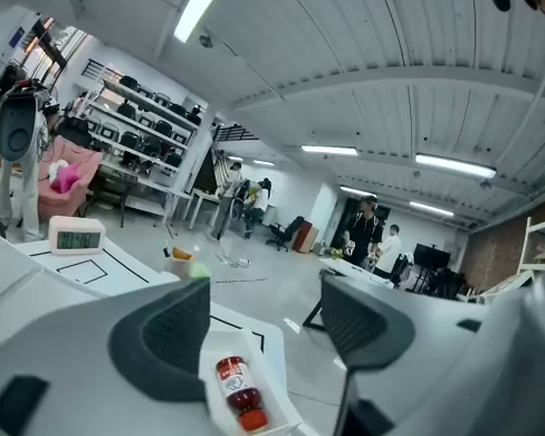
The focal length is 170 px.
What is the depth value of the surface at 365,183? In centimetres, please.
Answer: 474.8 cm
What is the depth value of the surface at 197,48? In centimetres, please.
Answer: 167.4 cm
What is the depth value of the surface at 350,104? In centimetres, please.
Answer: 203.3 cm
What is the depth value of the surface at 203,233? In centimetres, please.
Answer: 317.5 cm
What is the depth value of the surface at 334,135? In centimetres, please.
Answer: 311.1 cm
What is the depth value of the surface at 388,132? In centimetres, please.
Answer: 223.3 cm
